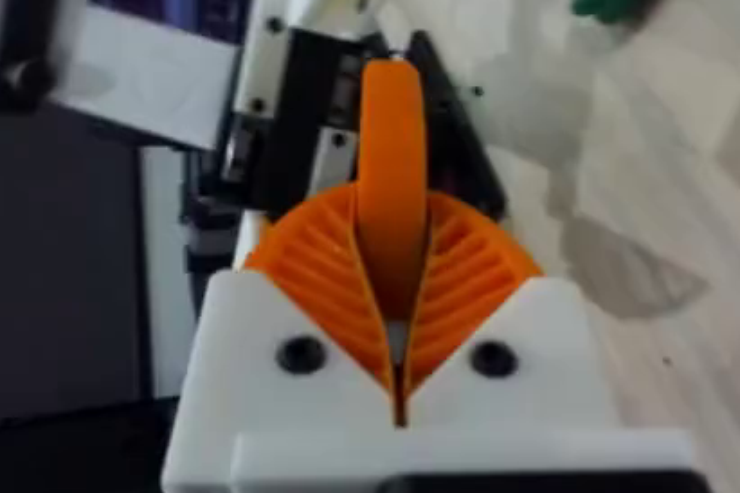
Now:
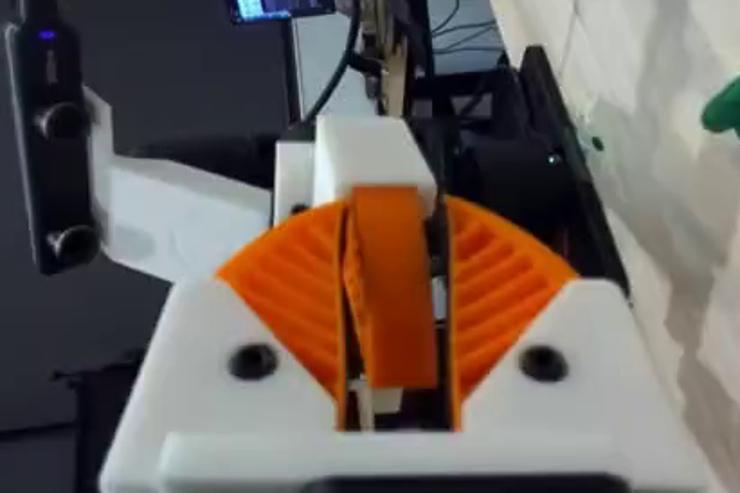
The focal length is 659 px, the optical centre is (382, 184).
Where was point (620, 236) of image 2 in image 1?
[499, 162]
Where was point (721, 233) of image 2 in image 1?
[580, 114]
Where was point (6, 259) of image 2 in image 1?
out of view
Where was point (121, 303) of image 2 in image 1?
out of view
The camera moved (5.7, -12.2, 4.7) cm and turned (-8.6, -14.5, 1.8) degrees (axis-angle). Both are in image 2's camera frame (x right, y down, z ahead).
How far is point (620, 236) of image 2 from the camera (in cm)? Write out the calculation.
Match in image 1: (499, 162)
Lens distortion: small
With the camera's turn undone = (499, 162) rotated by (8.6, 14.5, -1.8) degrees = (685, 48)
Shift in y = 48 - 236 = -188 px
Pixels from centre = 48 - 184 = -136 px
Depth = (focal length * move down - pixels from centre * move ahead) / shift = (659 * (-12.2) - (-136) * 4.7) / (-188) = (-8039.8 - (-639.2)) / (-188) = -7400.6 / (-188) = 39.4 cm
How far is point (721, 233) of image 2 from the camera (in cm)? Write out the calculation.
Match in image 1: (580, 114)
Lens distortion: small
With the camera's turn undone = (580, 114) rotated by (8.6, 14.5, -1.8) degrees = (787, -14)
Shift in y = -14 - 233 = -247 px
Pixels from centre = -14 - 184 = -198 px
Depth = (focal length * move down - pixels from centre * move ahead) / shift = (659 * (-12.2) - (-198) * 4.7) / (-247) = (-8039.8 - (-930.6)) / (-247) = -7109.2 / (-247) = 28.8 cm
